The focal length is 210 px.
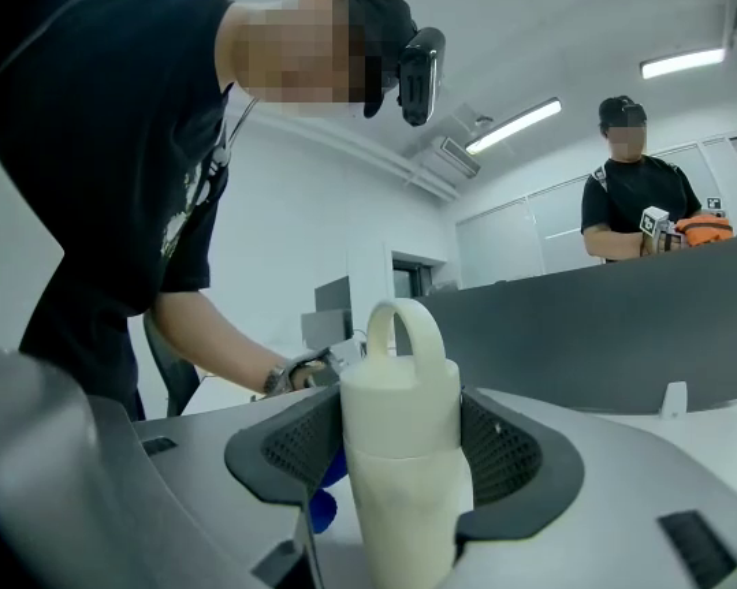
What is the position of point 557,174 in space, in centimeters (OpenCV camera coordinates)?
(196.8, -129.5, 145.4)

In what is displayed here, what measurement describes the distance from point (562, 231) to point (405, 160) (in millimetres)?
1868

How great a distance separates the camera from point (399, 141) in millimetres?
2311

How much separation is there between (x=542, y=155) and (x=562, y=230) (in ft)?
3.08

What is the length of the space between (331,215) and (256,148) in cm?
99.8

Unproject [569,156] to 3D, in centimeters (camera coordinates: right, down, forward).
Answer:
(206.6, -147.3, 129.7)

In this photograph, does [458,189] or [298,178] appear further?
[458,189]

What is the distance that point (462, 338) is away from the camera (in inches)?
16.46

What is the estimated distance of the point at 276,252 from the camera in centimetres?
167.0

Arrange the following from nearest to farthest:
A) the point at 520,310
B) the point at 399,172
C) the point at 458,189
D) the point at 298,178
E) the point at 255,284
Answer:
the point at 520,310, the point at 255,284, the point at 298,178, the point at 399,172, the point at 458,189

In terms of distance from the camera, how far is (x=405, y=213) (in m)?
2.50

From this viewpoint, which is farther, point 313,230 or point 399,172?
point 399,172

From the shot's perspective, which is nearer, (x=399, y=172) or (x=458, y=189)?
(x=399, y=172)

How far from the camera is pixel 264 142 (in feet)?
5.48

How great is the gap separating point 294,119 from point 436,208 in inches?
87.23

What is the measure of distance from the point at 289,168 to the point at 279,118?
1.596 ft

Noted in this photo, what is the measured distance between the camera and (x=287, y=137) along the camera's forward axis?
1794mm

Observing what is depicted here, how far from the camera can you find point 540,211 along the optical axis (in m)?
1.67

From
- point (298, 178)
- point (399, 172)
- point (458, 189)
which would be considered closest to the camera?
point (298, 178)

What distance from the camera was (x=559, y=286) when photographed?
0.821ft

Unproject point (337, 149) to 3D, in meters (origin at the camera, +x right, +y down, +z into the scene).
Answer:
(-0.401, -1.653, 2.085)

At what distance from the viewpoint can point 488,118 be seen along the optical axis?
1319 mm

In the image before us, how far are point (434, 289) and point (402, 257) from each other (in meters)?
0.96
